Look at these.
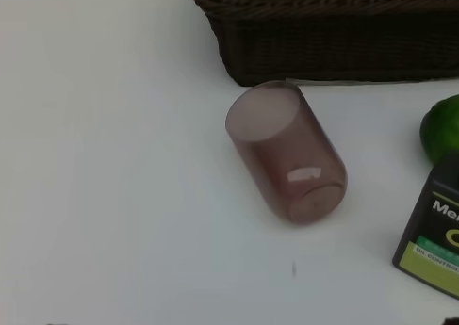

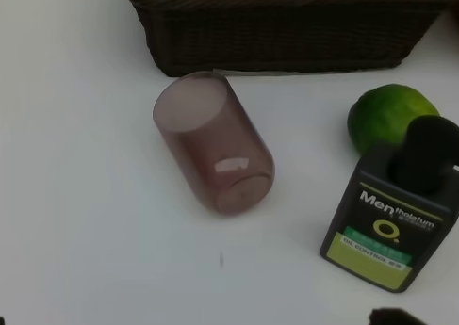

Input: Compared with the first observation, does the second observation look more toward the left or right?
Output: Right
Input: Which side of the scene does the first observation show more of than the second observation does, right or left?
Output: Left
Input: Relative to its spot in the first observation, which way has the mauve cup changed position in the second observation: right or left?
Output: Left
